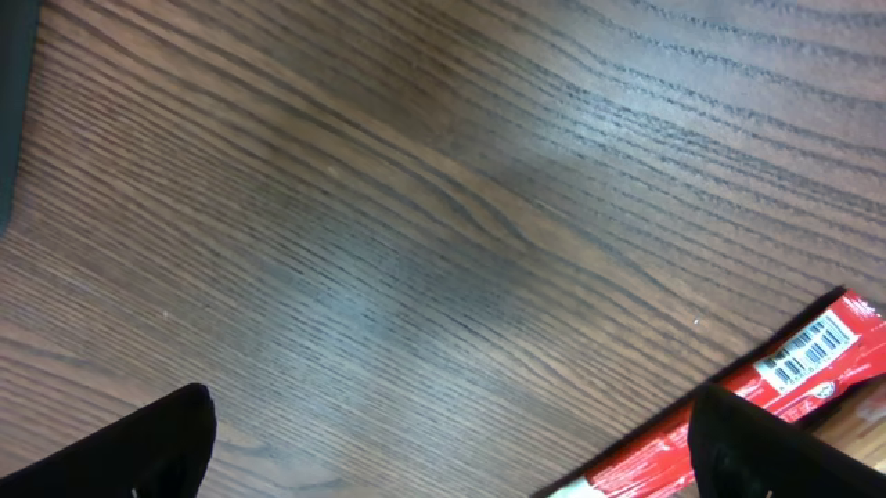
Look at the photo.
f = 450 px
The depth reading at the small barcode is 16 centimeters.
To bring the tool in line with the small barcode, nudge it right.
